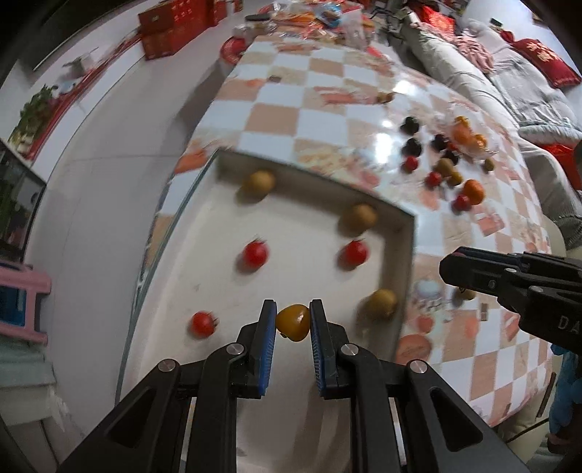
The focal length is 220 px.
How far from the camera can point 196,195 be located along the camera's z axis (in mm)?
196

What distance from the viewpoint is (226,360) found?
0.072 m

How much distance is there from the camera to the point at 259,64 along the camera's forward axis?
305 mm

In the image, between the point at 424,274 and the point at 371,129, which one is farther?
the point at 371,129

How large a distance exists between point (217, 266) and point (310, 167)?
14.9 centimetres

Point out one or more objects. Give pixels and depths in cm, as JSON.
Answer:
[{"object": "glossy orange-and-white checked cloth", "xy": [327, 120], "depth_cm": 27.2}, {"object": "small yellow-orange tomato", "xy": [293, 321], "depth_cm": 11.4}, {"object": "shallow white rectangular tray", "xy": [226, 284], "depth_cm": 19.2}]

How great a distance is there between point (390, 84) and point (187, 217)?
0.439m

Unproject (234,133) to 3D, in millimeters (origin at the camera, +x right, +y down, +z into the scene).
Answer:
(-73, -144, 249)

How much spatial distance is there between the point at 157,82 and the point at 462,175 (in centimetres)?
179.6

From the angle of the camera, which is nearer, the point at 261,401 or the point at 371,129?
the point at 261,401

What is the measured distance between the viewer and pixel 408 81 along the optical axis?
1.121 feet

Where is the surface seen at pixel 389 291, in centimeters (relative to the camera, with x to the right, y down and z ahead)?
(9.2, 4.1, 19.9)

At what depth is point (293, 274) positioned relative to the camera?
20.1 cm

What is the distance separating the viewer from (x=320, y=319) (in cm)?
10.2

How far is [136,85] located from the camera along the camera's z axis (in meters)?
1.015

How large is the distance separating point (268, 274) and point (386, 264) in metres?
0.119

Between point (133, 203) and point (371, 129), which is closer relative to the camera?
point (371, 129)

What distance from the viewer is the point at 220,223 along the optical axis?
0.690 feet
